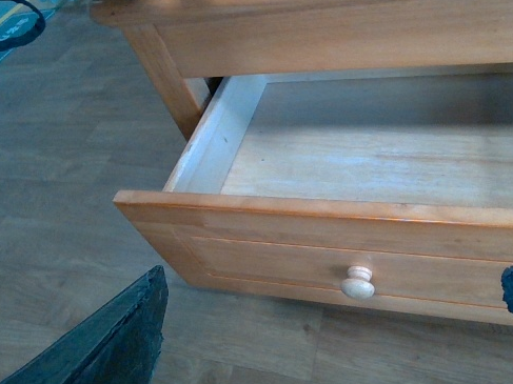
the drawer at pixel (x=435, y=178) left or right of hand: Right
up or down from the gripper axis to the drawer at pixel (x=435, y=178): Down
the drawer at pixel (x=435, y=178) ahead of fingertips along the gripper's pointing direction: 0.271 meters
